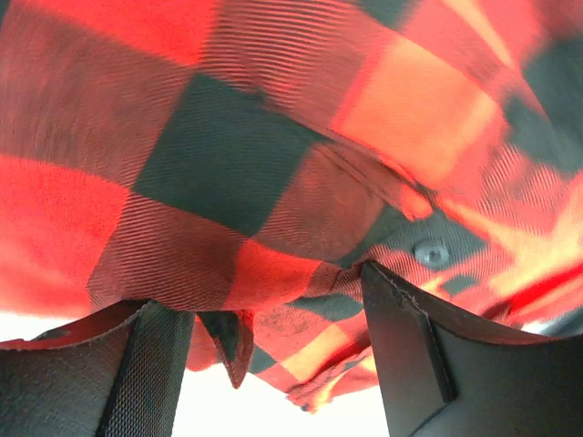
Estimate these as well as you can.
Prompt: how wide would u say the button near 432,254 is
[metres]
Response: 0.014 m

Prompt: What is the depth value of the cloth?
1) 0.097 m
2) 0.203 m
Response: 1

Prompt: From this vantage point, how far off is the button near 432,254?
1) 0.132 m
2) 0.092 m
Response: 1

